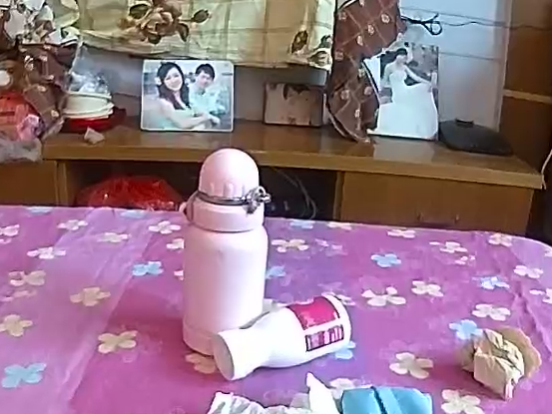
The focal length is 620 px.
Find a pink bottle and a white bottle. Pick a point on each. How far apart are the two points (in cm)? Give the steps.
Pink bottle: at (226, 241), depth: about 47.7 cm
White bottle: at (297, 331), depth: about 48.7 cm
Gap in the image plane: about 9.0 cm
Depth gap = 48.7 - 47.7 = 1.0 cm
Total distance = sqrt(gap in the image plane^2 + depth gap^2) = sqrt(9.0^2 + 1.0^2) = 9.1 cm
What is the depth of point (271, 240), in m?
0.79
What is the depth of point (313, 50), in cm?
142.9
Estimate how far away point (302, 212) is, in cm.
164.6
